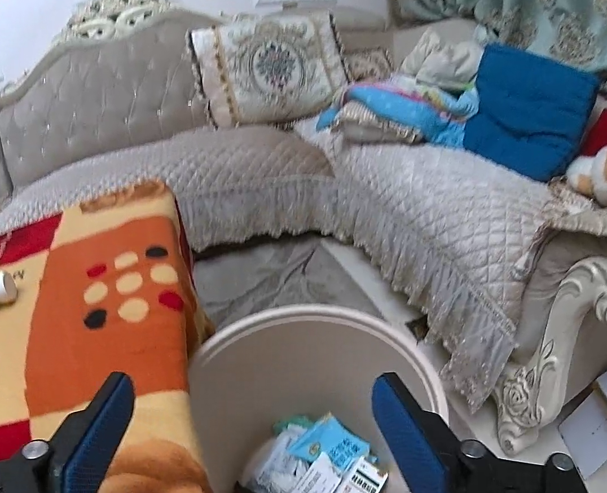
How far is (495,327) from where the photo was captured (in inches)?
21.94

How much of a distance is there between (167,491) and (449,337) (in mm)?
685

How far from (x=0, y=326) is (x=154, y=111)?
1.399 m

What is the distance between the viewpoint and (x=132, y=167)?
111.8 cm

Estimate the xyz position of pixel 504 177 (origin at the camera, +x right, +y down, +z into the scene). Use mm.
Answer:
(496, -177, 741)

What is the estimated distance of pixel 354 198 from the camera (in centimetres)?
113.2

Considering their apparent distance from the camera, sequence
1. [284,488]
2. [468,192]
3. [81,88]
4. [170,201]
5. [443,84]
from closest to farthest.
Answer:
[284,488]
[170,201]
[468,192]
[443,84]
[81,88]

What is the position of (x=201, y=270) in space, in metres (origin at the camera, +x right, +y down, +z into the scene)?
(-0.360, 0.083, 1.198)

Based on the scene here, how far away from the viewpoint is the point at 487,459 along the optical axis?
66 mm

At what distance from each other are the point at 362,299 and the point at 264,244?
18.20 inches

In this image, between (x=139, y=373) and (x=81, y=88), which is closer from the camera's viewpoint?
(x=139, y=373)

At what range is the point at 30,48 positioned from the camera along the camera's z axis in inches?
48.12

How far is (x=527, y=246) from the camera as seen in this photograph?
551 millimetres

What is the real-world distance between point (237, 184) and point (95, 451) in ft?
3.680

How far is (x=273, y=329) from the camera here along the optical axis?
383mm

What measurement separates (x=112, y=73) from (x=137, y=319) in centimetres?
153.1

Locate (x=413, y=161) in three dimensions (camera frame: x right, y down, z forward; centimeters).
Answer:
(29.6, -22.8, 88.2)

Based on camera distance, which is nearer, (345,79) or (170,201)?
(170,201)

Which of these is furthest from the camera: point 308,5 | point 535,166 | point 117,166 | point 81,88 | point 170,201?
point 308,5

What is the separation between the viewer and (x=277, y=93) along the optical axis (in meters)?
1.443

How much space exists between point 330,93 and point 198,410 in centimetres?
149.7

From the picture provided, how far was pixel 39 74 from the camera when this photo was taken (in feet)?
4.048

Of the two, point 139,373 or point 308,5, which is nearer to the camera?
point 139,373
